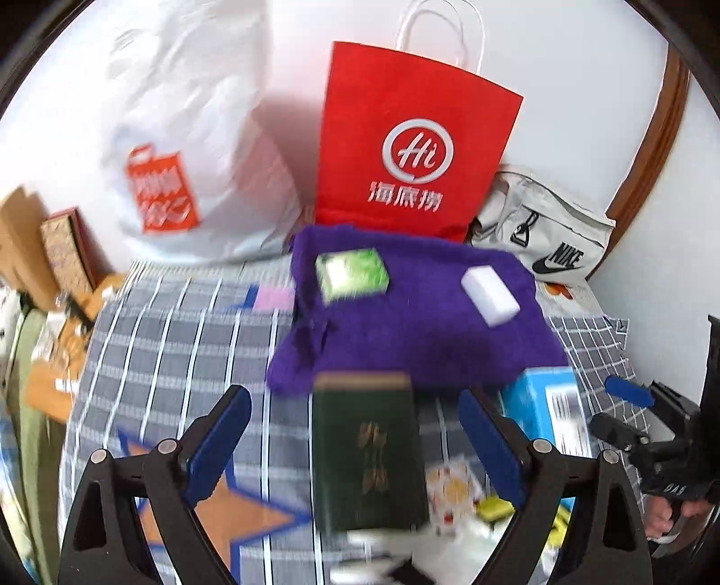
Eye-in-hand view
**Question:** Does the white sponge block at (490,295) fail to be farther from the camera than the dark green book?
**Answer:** no

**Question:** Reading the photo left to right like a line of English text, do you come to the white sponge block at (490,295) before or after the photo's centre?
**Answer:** after

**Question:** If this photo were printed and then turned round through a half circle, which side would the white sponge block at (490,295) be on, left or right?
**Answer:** left

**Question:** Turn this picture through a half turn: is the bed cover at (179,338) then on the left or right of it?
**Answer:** right

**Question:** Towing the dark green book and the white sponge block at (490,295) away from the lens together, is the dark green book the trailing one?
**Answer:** yes

